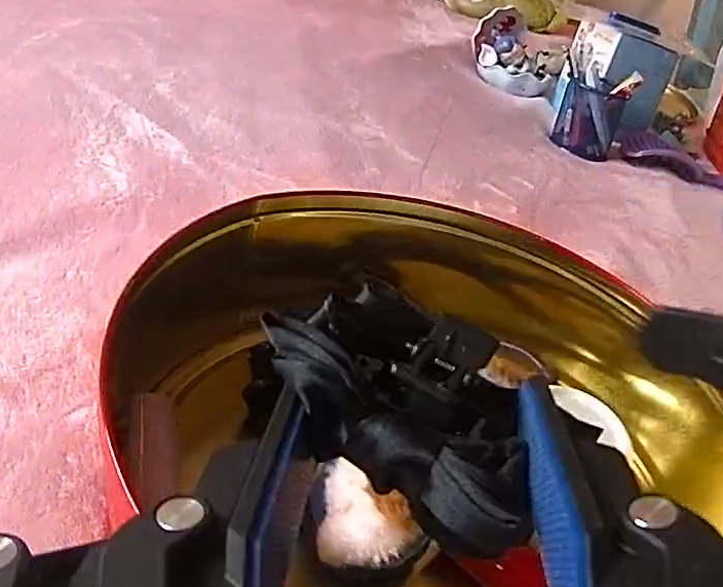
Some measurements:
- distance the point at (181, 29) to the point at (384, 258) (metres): 0.51
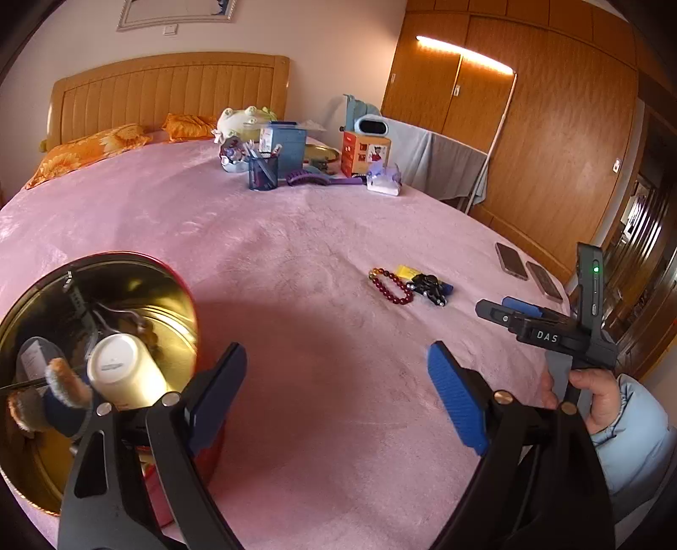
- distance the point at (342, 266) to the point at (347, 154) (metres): 0.62
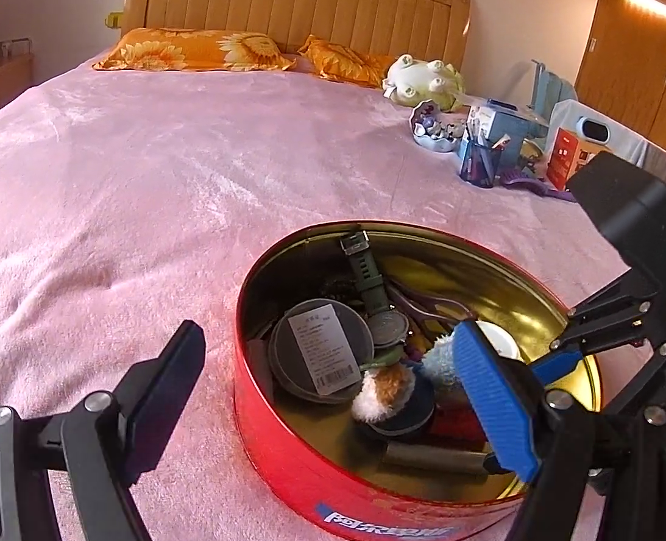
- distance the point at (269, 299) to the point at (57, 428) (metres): 0.23
